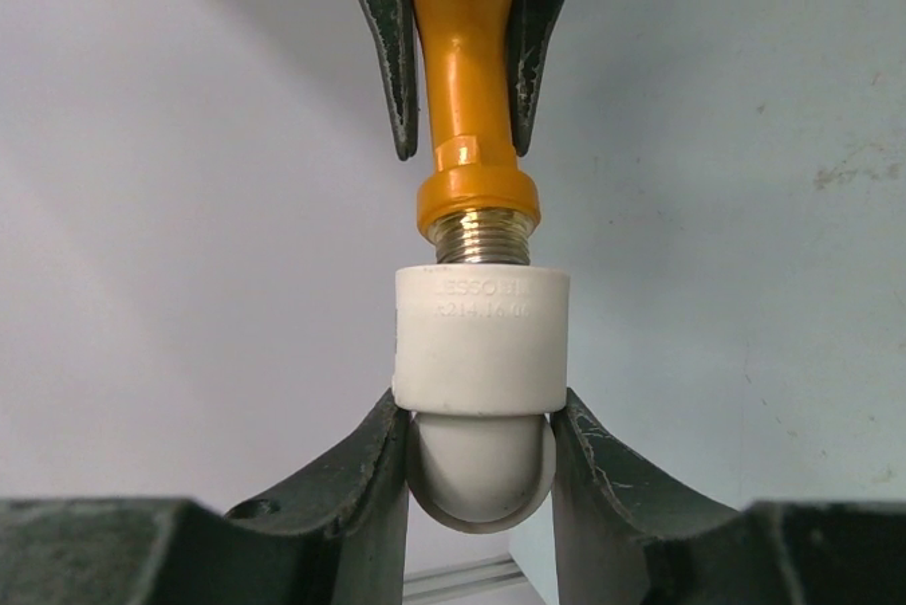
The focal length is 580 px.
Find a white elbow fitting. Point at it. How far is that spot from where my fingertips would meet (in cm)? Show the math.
Where the fingertips would meet: at (486, 391), depth ≈ 14.9 cm
White elbow fitting: at (481, 311), depth ≈ 10.9 cm
Ahead = object depth - fingertip depth = 10.9 - 14.9 = -4.0 cm
Right of the fingertips ≈ 0.0 cm
Down from the fingertips ≈ -2.0 cm
Straight-line distance = sqrt(ahead^2 + right^2 + down^2) = sqrt((-4.0)^2 + 0.0^2 + (-2.0)^2) = 4.5 cm
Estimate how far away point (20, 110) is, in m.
0.55
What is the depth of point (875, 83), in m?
0.30
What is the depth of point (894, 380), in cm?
30.0
